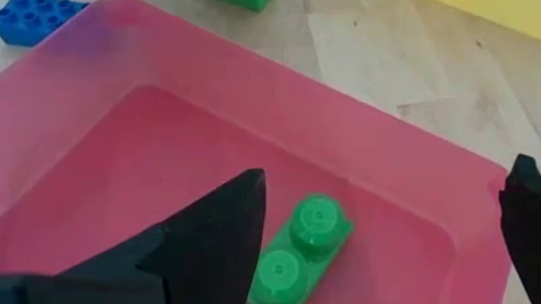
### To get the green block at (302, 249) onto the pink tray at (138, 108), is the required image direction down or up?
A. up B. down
A. up

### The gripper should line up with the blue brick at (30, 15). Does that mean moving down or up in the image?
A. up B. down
A. up

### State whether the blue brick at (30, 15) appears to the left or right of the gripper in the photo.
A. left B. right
A. left

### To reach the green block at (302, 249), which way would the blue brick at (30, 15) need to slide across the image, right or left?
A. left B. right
B. right

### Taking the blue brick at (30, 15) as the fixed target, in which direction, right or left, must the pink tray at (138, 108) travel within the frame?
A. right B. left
B. left

